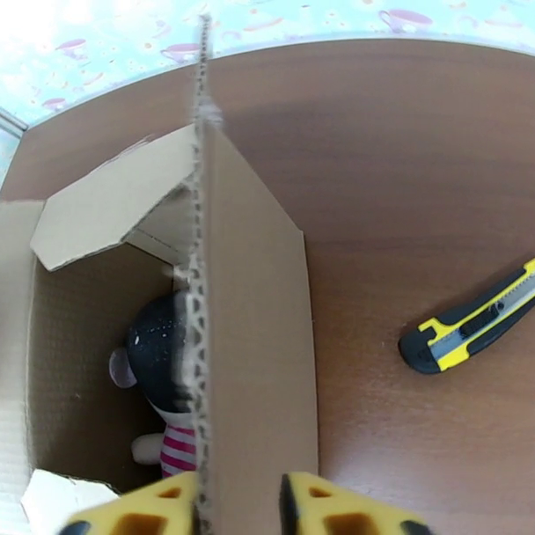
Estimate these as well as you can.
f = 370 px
To put the box at (38, 249) at the image centre by sliding the object itself, should it move left or right?

Right.

Would the box at (38, 249) have to move leftward in the picture to reach its centre?

No.

